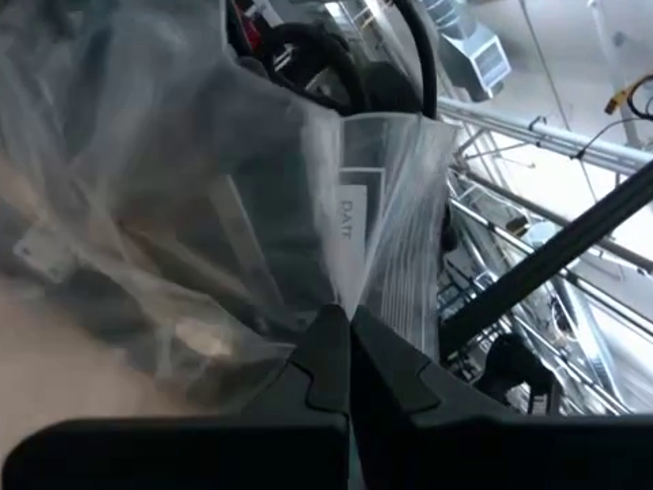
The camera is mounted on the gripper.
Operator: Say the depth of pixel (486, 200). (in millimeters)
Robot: roughly 4752 mm
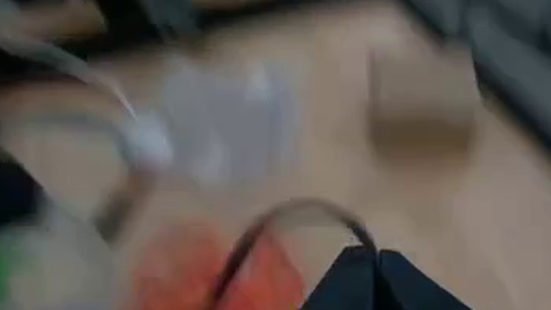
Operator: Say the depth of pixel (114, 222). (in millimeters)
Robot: roughly 491 mm
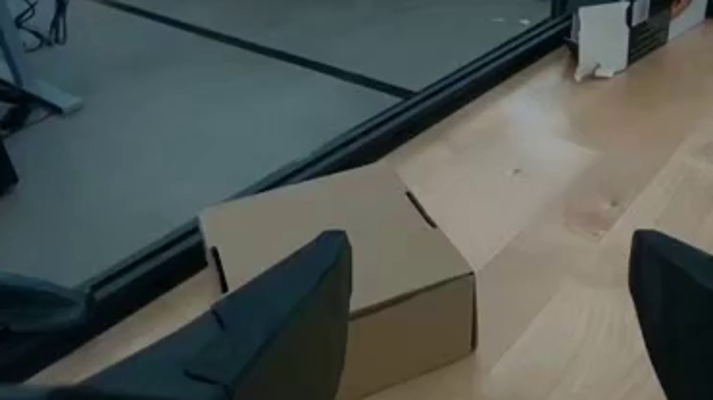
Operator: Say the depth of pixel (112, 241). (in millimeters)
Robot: roughly 1639 mm
